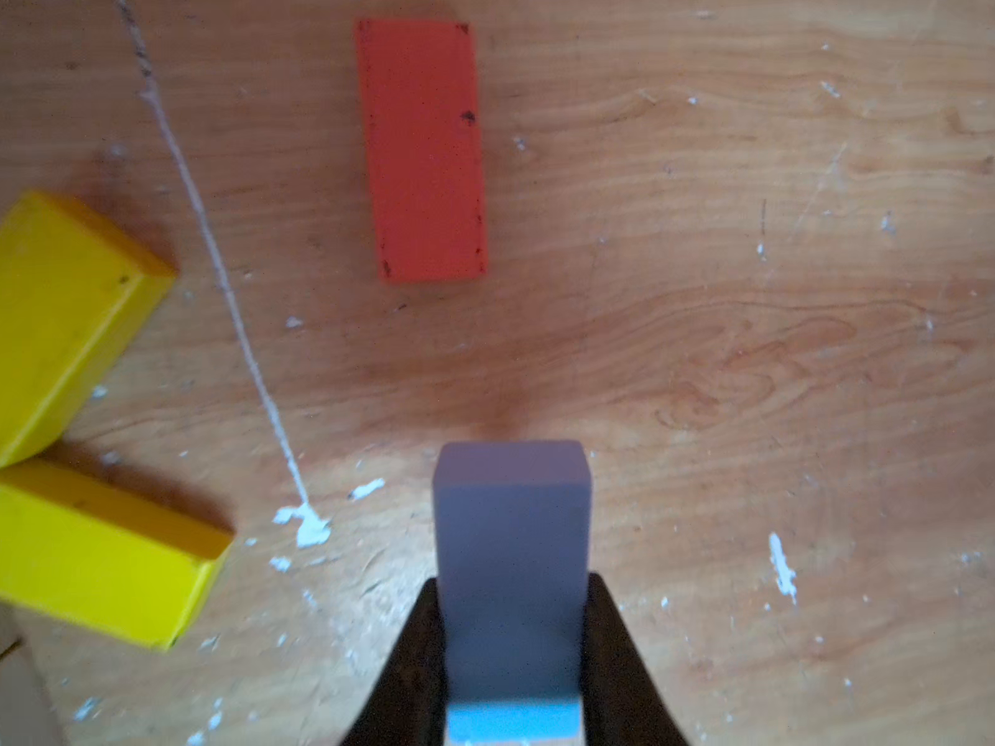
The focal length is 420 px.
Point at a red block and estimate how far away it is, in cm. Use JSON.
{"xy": [416, 55], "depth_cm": 10.7}
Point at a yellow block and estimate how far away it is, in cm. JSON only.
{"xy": [55, 542], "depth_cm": 10.7}
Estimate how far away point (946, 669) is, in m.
0.186
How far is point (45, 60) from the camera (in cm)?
10.3
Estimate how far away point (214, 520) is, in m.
0.124
